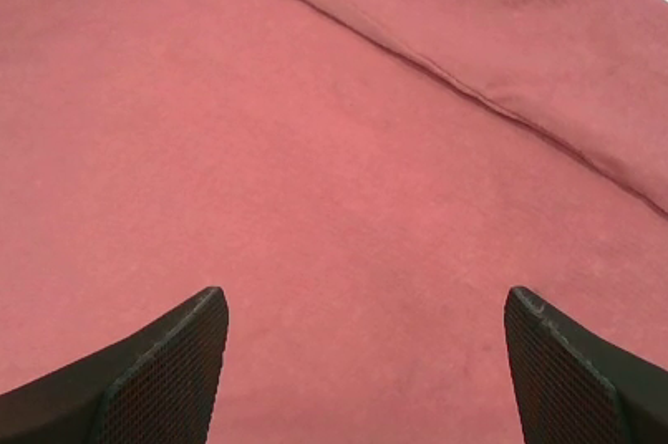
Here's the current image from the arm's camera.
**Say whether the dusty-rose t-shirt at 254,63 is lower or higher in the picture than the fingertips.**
higher

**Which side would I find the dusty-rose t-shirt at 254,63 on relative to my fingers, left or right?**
left

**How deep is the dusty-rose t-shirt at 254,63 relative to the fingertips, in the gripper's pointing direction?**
0.175 m

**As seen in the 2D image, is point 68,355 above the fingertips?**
no

